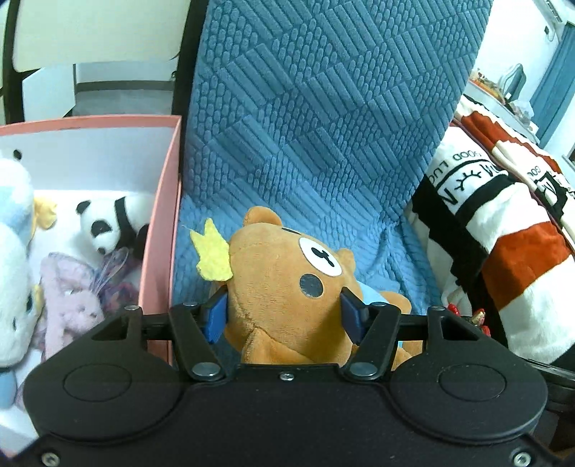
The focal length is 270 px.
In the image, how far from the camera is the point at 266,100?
298 mm

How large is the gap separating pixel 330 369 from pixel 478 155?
49.9cm

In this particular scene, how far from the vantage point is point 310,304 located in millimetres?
130

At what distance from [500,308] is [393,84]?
0.333m

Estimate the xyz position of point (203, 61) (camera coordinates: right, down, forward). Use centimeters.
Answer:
(-8.7, -18.0, 24.7)

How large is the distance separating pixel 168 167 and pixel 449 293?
39.8cm

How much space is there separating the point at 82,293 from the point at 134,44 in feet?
0.946

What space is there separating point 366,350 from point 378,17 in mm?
345

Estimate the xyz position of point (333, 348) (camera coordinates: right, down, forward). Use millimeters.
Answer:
(25, 62, 126)

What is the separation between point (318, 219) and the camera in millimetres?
403

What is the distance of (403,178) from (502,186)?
178mm

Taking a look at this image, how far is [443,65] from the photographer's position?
0.921 feet

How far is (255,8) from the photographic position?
217 millimetres

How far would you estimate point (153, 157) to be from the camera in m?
0.318

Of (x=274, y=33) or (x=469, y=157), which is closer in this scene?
(x=274, y=33)

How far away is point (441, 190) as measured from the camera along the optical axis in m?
0.391

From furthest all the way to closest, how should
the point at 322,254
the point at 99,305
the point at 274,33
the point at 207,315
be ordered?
the point at 274,33
the point at 99,305
the point at 322,254
the point at 207,315

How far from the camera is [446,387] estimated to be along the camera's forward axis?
47mm

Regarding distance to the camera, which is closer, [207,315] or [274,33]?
[207,315]

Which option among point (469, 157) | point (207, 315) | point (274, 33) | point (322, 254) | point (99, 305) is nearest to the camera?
point (207, 315)

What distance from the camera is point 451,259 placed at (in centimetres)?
35.1

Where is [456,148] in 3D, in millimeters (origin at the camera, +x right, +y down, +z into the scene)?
(310, -139, 397)

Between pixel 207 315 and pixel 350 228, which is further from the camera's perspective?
pixel 350 228
